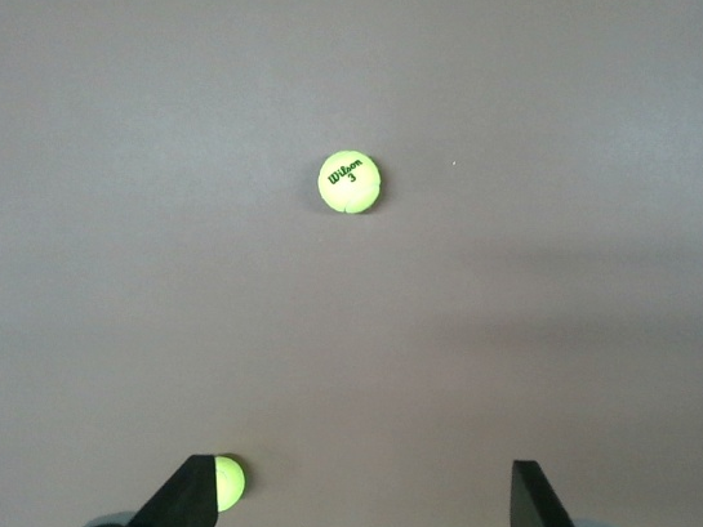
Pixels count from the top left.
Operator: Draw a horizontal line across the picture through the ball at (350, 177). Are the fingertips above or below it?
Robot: Below
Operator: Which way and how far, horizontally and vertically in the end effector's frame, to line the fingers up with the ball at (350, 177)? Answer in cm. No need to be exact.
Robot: Left: 4cm, then up: 16cm
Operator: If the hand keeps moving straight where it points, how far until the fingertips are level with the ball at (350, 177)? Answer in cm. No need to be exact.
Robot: ~38cm
